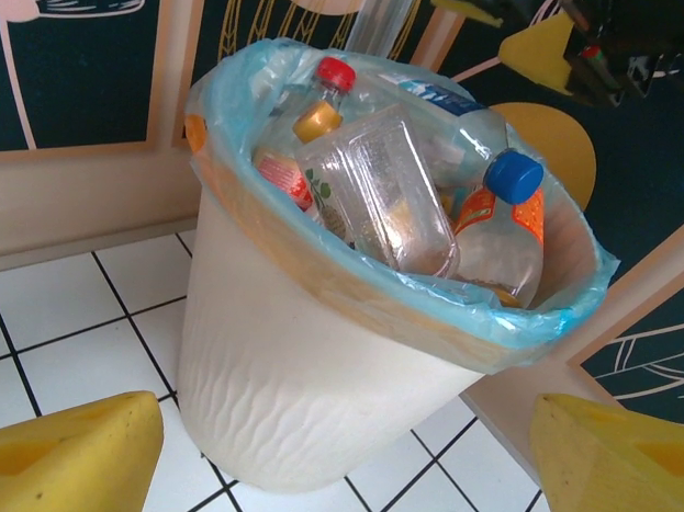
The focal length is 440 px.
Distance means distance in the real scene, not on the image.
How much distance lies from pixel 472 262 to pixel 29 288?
42.5 cm

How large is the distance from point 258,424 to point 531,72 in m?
0.302

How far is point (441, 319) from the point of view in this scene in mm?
181

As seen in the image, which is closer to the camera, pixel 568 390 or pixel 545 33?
pixel 545 33

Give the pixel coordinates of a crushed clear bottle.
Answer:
(391, 198)

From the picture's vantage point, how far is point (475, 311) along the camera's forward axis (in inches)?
7.12

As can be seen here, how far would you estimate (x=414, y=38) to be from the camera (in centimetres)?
54.0

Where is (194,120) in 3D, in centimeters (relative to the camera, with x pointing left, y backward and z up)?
(7.3, -21.6, 6.8)

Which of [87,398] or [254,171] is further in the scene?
[87,398]

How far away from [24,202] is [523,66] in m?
0.476

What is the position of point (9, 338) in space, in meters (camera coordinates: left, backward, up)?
(0.302, -0.389, -0.075)

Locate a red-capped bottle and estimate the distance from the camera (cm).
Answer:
(337, 71), 32.7 cm

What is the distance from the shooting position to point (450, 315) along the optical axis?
0.179 meters

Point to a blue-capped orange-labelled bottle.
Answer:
(502,226)

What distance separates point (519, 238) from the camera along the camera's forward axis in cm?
26.4

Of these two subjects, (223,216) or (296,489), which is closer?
(223,216)

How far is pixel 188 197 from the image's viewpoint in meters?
0.585

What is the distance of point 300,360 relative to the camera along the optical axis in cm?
23.2

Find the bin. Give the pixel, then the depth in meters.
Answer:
(321, 363), 0.227 meters

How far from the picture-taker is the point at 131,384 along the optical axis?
0.402 m

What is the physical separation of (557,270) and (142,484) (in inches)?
10.55
